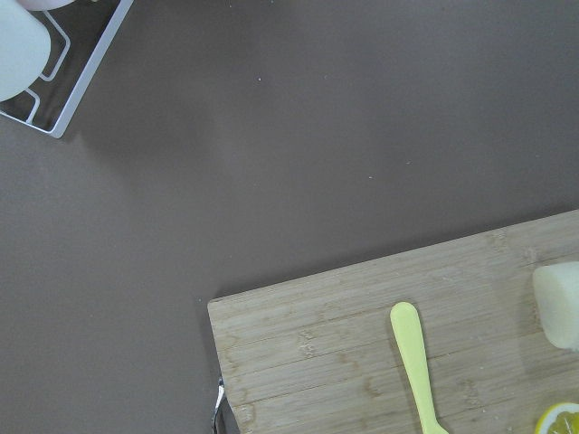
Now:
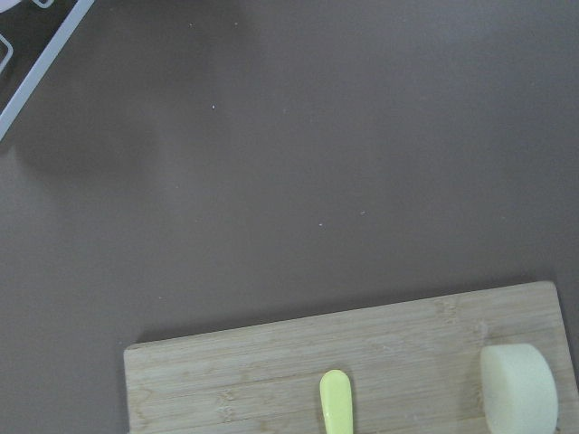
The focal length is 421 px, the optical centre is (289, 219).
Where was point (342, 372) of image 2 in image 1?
[409, 303]
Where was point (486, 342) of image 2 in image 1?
[536, 265]
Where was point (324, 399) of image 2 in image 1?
[395, 329]
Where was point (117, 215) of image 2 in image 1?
[183, 185]
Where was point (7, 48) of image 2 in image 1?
[65, 40]
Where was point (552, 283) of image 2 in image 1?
out of view
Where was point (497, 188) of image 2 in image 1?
[529, 128]
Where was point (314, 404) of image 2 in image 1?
[386, 335]
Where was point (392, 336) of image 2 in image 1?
[450, 268]
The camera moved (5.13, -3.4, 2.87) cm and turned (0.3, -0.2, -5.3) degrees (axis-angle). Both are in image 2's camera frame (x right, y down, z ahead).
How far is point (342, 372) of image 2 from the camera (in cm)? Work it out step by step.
In image 1: (409, 303)
Lens distortion: small
Corrected for the turn = (409, 303) rotated by (-0.3, 0.2, 5.3) degrees = (402, 316)
Parallax in x = 402 - 342 = 60 px
Pixels from centre = 402 - 289 = 113 px
Depth = (focal length * move right - pixels from centre * move ahead) / parallax = (421 * 5.13 - 113 * 2.87) / 60 = (2159.73 - 324.31) / 60 = 1835.42 / 60 = 30.6 cm
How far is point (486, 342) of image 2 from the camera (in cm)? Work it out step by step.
In image 1: (536, 265)
Lens distortion: small
Corrected for the turn = (536, 265) rotated by (-0.3, 0.2, 5.3) degrees = (533, 290)
Parallax in y = 290 - 342 = -52 px
Pixels from centre = 290 - 219 = 71 px
Depth = (focal length * move down - pixels from centre * move ahead) / parallax = (421 * (-3.4) - 71 * 2.87) / (-52) = (-1431.4 - 203.77) / (-52) = -1635.17 / (-52) = 31.4 cm
